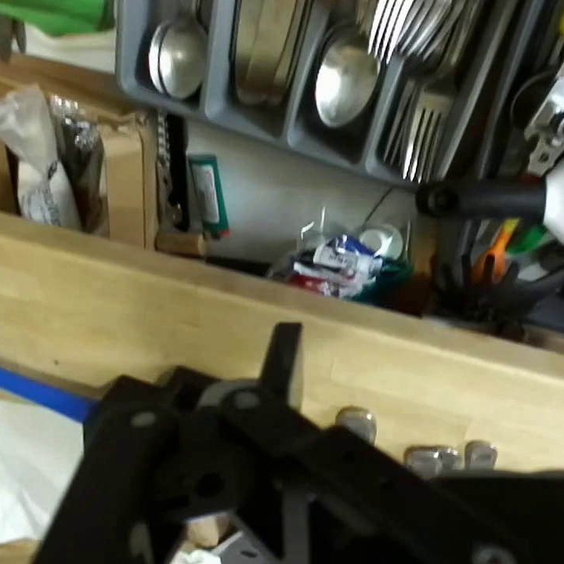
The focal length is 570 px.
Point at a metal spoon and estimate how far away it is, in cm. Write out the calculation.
Pixel: (351, 69)
Edge pixels: (331, 127), (361, 35)
Apparent span = √((361 − 331)² + (127 − 35)²) = 97 px
Physical span ≈ 6.6 cm
Depth = focal length × physical span / apparent span = 570 × 6.6 / 97 = 38.8 cm
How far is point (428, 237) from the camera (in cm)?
47.7
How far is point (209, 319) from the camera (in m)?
0.344
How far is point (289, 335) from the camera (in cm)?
14.5
